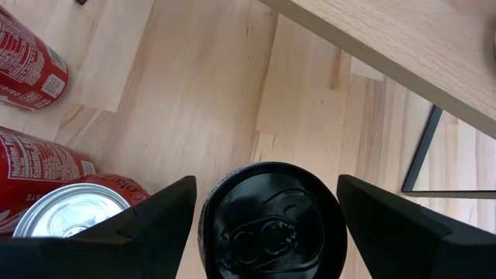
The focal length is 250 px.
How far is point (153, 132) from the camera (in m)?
0.25
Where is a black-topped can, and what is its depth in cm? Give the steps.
Position in the image: (273, 225)
Edges: (200, 220), (344, 220)
Apparent span = 344 - 200 = 144 px
Actual span ~ 5.7 cm
Distance from the camera = focal length * actual span / apparent span = 250 * 5.7 / 144 = 9.9 cm
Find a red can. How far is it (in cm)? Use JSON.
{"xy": [33, 68], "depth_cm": 19.8}
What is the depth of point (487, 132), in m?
0.14
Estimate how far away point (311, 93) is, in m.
0.28
